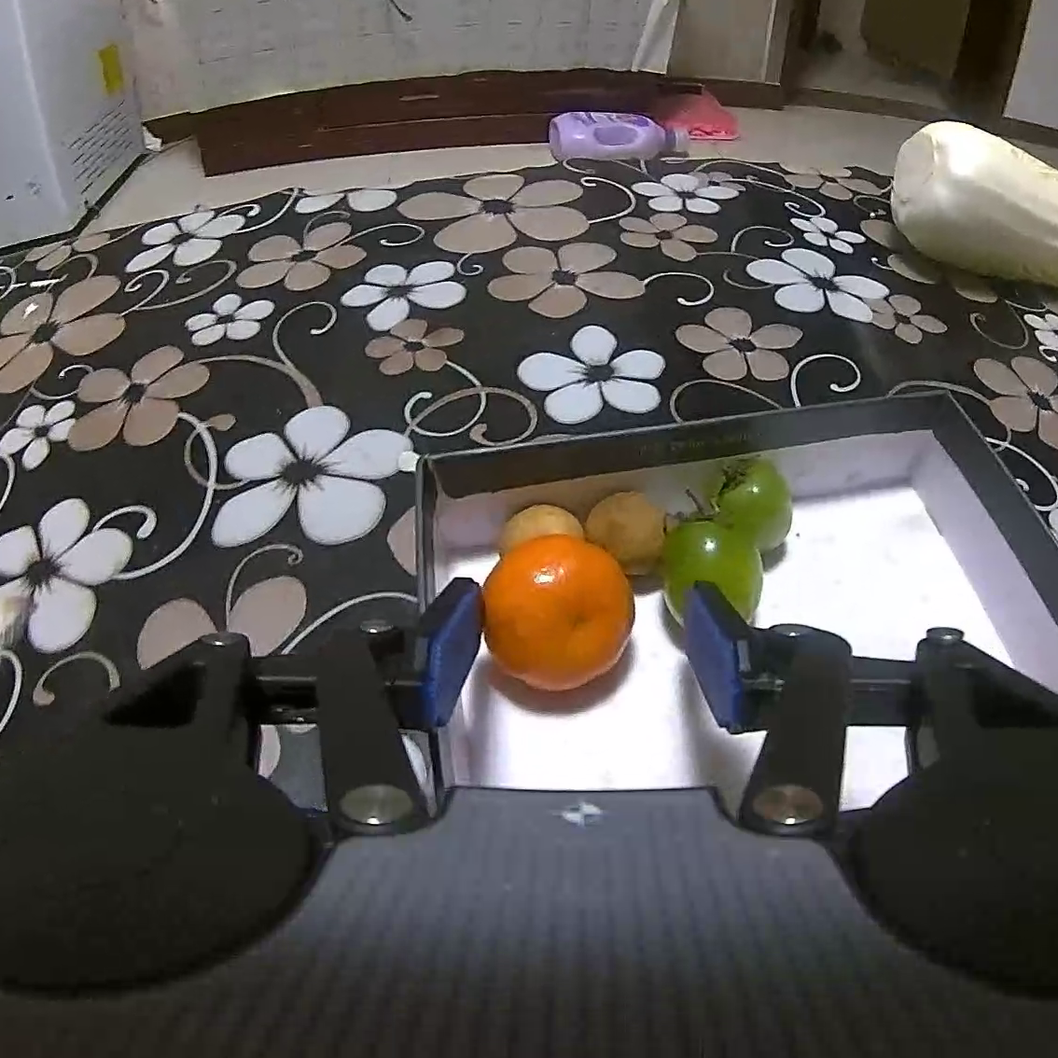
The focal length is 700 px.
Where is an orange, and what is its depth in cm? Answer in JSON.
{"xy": [559, 610], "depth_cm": 15.8}
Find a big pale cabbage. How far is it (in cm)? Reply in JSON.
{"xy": [1016, 228], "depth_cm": 32.3}
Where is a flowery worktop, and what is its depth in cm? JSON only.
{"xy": [307, 335], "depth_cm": 29.0}
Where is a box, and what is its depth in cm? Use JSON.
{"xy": [998, 518], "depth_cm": 19.1}
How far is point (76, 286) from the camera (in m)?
0.32
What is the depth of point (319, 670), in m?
0.09
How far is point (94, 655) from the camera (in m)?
0.17
